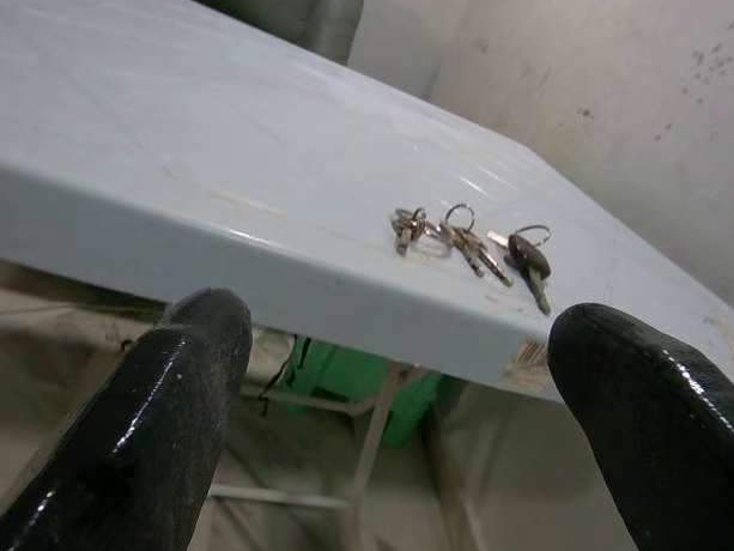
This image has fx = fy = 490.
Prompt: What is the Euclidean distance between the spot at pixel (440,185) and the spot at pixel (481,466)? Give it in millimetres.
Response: approx. 740 mm

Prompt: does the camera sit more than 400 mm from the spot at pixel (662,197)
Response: yes

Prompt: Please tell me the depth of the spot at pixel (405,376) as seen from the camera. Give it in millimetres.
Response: approx. 808 mm

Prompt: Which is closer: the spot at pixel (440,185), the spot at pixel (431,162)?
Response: the spot at pixel (440,185)

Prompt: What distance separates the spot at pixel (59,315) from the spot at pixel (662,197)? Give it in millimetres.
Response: approx. 1211 mm

